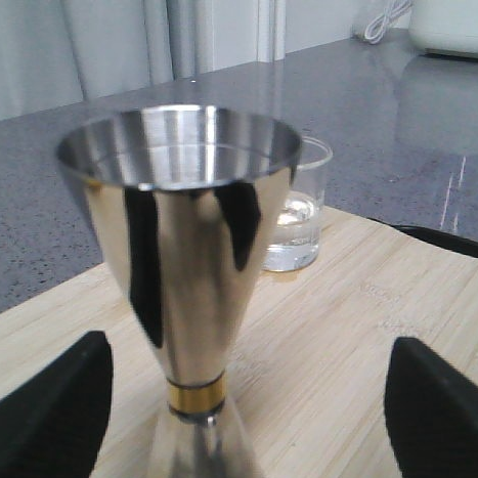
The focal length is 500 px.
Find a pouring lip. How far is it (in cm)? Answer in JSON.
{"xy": [64, 156], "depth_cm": 9.4}
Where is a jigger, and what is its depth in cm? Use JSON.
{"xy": [183, 186], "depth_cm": 8.0}
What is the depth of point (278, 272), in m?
0.264
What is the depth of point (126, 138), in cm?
10.9
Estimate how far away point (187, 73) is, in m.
0.766
